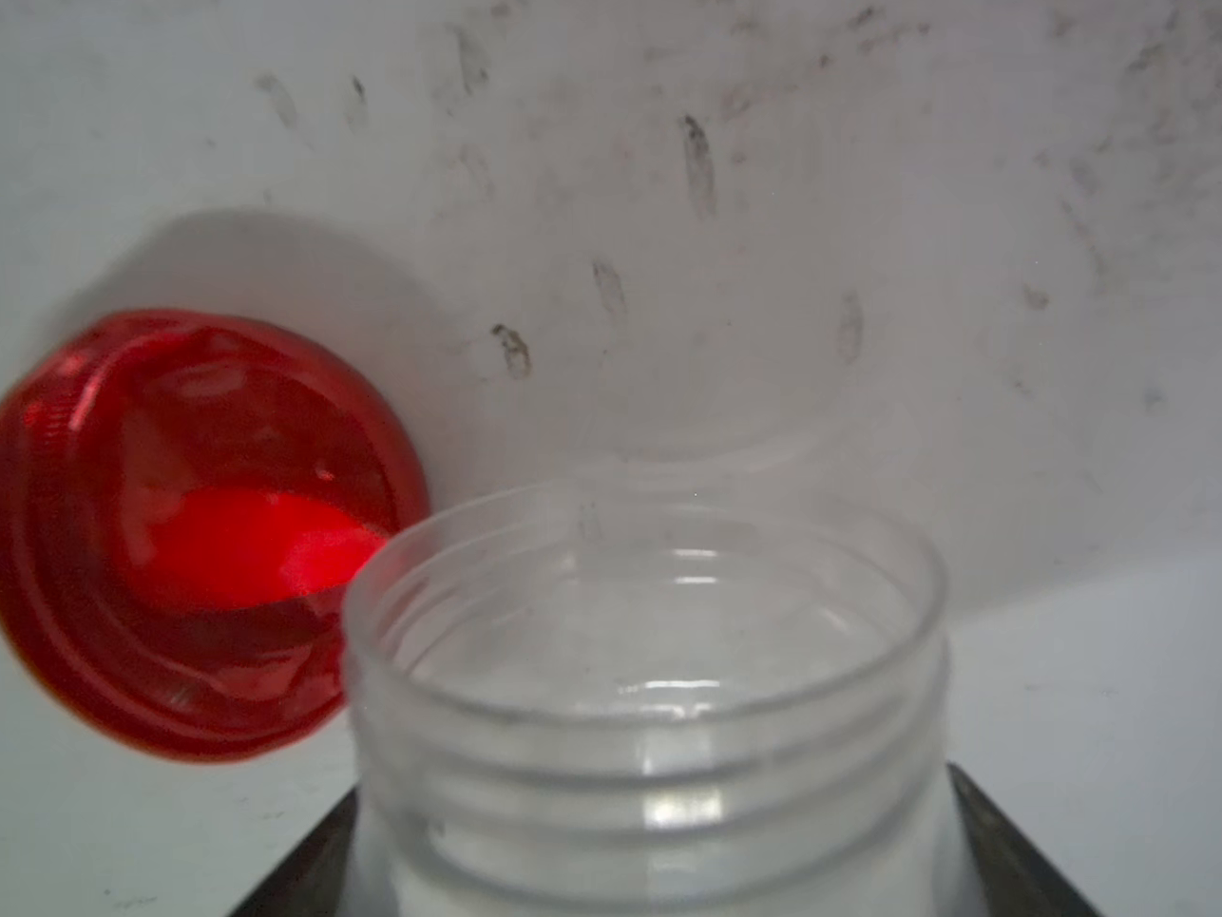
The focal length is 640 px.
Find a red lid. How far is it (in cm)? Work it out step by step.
Position in the image: (199, 473)
Endpoints: (91, 720), (272, 326)
Apparent span = √((272 − 91)² + (720 − 326)²) = 434 px
Actual span ≈ 6.4 cm
Distance = focal length × actual span ÷ apparent span = 640 × 6.4 ÷ 434 = 9.4 cm
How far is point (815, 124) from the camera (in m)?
0.097
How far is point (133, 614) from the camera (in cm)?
10.5
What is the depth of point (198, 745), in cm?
9.9
